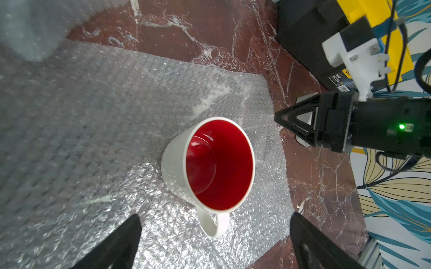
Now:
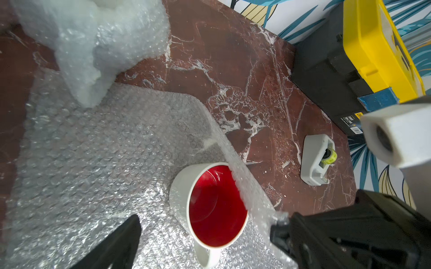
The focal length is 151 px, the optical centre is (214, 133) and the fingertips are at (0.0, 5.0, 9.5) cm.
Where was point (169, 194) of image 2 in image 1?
[161, 169]
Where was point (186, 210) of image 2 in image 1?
[185, 178]
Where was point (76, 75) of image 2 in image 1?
out of view
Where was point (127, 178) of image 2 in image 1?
[106, 157]
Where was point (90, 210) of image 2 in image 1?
[63, 198]
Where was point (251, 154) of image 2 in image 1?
[245, 120]
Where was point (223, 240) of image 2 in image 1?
[232, 202]
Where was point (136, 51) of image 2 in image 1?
out of view
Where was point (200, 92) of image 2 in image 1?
[181, 53]
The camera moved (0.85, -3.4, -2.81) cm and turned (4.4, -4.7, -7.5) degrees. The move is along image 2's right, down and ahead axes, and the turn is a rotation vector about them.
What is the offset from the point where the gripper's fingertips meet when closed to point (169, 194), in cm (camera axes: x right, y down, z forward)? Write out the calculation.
Same point in image 1: (161, 169)
Lens distortion: small, but non-square pixels can throw off triangulation
Estimated depth ≈ 21.8 cm
Right of the camera ≈ -6.5 cm
Down from the camera ≈ 8.2 cm
Offset = (right, down, depth) - fingertips = (-6.5, 8.2, 21.8) - (0.0, 5.0, 9.5) = (-6.5, 3.2, 12.3) cm
Would closing now pinch that exact spot? no
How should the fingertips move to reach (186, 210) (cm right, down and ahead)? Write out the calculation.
Same point in image 1: (185, 178)
Lens distortion: small, but non-square pixels can throw off triangulation
Estimated depth ≈ 15.0 cm
Right of the camera ≈ -2.8 cm
Down from the camera ≈ 7.2 cm
Offset = (right, down, depth) - fingertips = (-2.8, 7.2, 15.0) - (0.0, 5.0, 9.5) = (-2.8, 2.2, 5.5) cm
Would closing now pinch that exact spot? no
